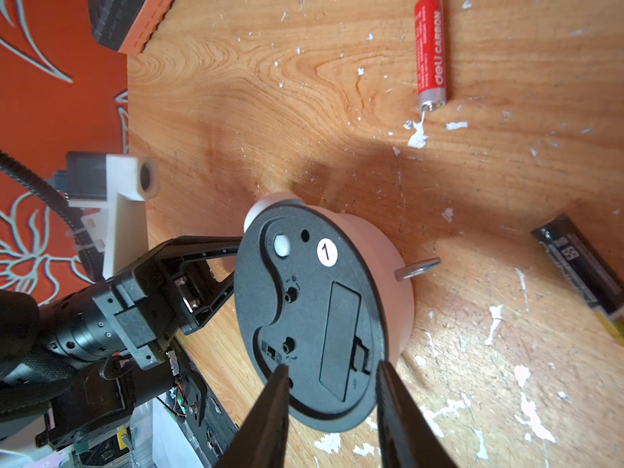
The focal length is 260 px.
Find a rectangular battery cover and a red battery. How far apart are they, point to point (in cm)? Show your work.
Rectangular battery cover: at (344, 309), depth ≈ 12.8 cm
Red battery: at (429, 16), depth ≈ 12.8 cm
Gap across the image ≈ 13.9 cm
Depth gap = 12.8 − 12.8 = 0.0 cm
Total distance = √(gap across the image² + depth gap²) = √(13.9² + 0.0²) = 13.9 cm
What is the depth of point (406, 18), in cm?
14.7
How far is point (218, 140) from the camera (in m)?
0.289
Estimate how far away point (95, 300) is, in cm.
17.5
